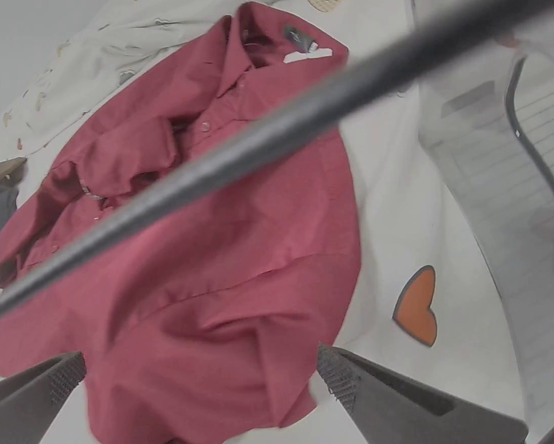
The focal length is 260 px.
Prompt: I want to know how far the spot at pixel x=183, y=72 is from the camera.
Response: 0.273m

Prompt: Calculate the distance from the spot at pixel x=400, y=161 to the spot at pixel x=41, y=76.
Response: 1.172m

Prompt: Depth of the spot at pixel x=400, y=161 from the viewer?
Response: 0.187m

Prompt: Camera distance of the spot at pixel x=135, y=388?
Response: 0.111m

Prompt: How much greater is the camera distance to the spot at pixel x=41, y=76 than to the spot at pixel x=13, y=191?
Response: 0.191m

